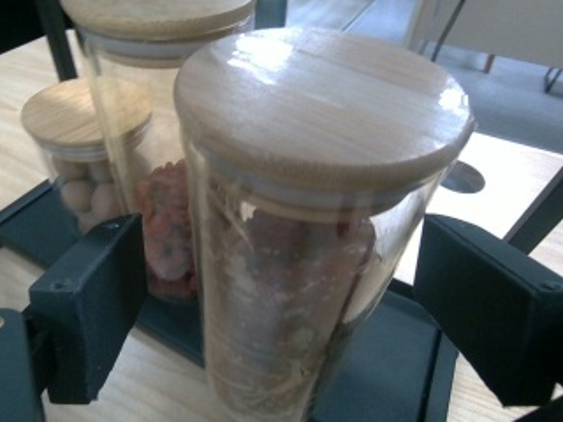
Query: Which is nearer to the camera, would you say: the spot at x=162, y=269 or the spot at x=57, y=236? Return JSON.
Result: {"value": "spot at x=162, y=269"}
Query: How far is the spot at x=48, y=78 from me, looking through this camera in centimetres? Return JSON.
Result: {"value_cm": 39.8}
Query: Need the farther of the spot at x=23, y=255 and the spot at x=467, y=65 from the camera. Return JSON.
Result: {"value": "spot at x=467, y=65"}
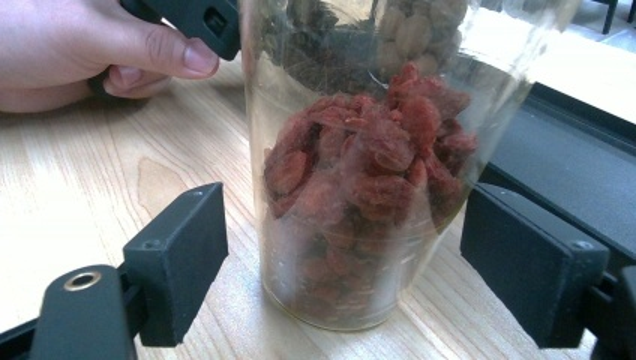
Query: Which is nearer to the camera, would you say: the spot at x=615, y=195 or the spot at x=374, y=165? Return JSON.
Result: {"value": "spot at x=374, y=165"}
Query: How far is the spot at x=194, y=278 from me, looking through this camera in centimetres? Return JSON.
Result: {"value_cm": 7.6}
Query: Need the farther of the spot at x=443, y=84 and the spot at x=182, y=102 from the camera. Return JSON.
Result: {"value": "spot at x=182, y=102"}
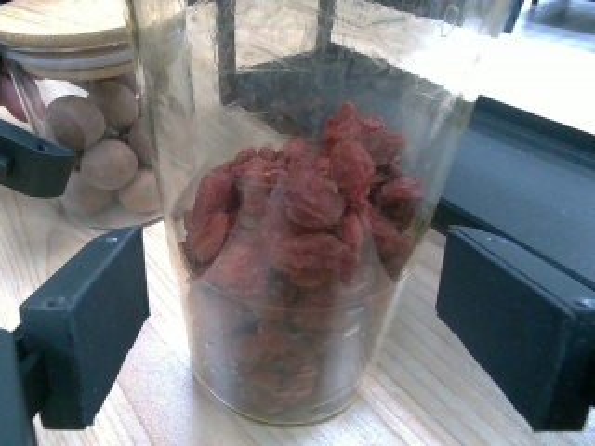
Query: Which is nearer to the camera, would you say: the spot at x=467, y=381 or the spot at x=190, y=166? Return JSON.
Result: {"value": "spot at x=190, y=166"}
Query: How far is the spot at x=504, y=279 from me, looking through this camera in centimetres? Return JSON.
Result: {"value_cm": 8.1}
Query: Need the farther of the spot at x=183, y=203 and the spot at x=43, y=114 from the camera. Return JSON.
Result: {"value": "spot at x=43, y=114"}
